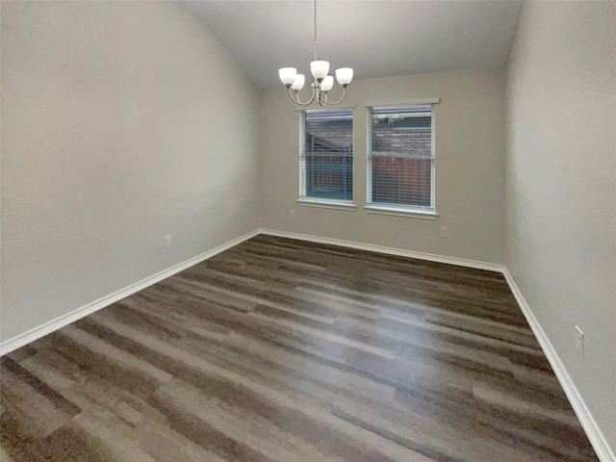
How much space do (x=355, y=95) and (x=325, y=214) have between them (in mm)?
1694

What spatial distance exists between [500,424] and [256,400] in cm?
128

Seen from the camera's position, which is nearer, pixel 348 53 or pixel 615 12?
pixel 615 12

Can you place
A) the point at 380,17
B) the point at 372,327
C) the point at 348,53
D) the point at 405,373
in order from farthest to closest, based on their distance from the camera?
the point at 348,53 → the point at 380,17 → the point at 372,327 → the point at 405,373

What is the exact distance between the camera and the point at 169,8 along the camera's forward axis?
3199 mm

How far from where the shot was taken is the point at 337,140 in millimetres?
4598

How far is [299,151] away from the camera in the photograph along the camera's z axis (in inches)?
188

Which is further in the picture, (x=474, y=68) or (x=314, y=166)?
(x=314, y=166)

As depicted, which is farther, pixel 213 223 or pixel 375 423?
pixel 213 223

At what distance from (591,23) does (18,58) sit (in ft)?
11.0

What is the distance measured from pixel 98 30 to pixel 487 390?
12.6 feet

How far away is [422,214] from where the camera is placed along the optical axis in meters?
4.06

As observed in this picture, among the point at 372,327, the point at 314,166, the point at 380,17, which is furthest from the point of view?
the point at 314,166

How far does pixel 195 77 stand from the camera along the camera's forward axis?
143 inches

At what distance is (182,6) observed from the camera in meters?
3.31

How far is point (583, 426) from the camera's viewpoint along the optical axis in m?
1.55

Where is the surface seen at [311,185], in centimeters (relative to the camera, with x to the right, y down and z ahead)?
(5, -72, 493)

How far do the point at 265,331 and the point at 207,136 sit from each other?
2.62m

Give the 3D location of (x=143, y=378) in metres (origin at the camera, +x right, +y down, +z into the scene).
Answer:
(-1.01, 0.91, 1.93)

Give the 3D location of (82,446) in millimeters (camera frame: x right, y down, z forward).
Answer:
(-1071, 1021, 1486)

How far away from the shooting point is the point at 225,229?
14.6ft

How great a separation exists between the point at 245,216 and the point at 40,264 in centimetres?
278

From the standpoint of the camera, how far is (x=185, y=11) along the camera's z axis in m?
3.38
